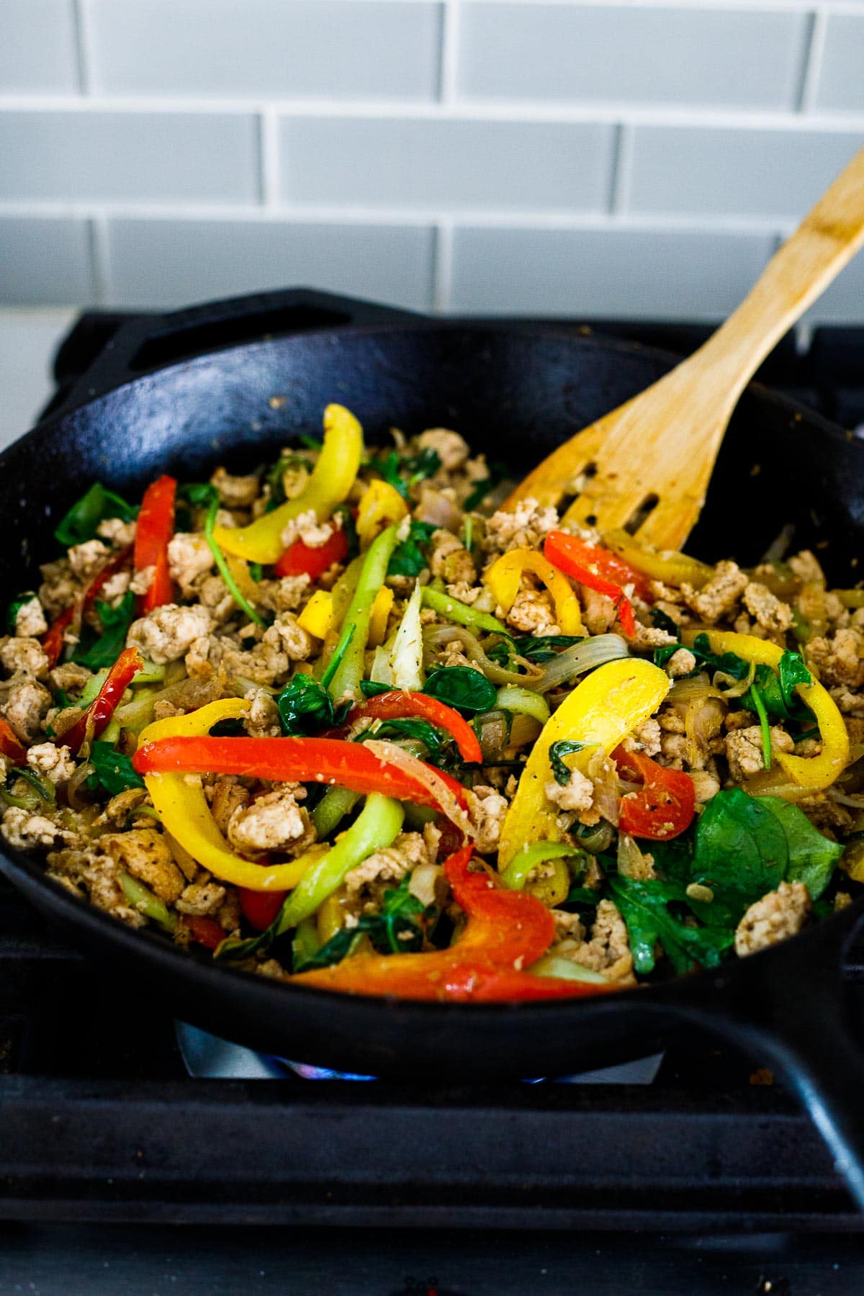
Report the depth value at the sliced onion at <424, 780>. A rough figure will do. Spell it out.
Fifty centimetres.
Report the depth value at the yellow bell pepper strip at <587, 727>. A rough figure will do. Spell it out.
Fifty-three centimetres.
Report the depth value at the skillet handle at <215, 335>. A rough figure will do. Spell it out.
Seventy-one centimetres.
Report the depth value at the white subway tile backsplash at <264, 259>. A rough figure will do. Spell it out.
Eighty-two centimetres.
